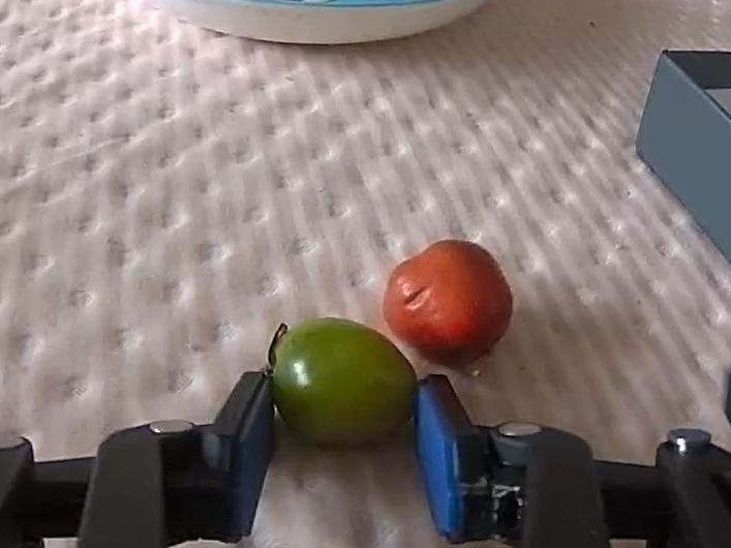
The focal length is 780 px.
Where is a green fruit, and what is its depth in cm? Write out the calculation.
Pixel: (344, 388)
Opposite edges: (272, 382), (416, 382)
Span in the image = 416 - 272 = 144 px
Physical span: about 2.9 cm
Distance from the camera = focal length * physical span / span in the image = 780 * 2.9 / 144 = 15.7 cm
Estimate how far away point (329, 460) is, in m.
0.164
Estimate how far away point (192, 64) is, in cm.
29.8
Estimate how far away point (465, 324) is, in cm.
17.3
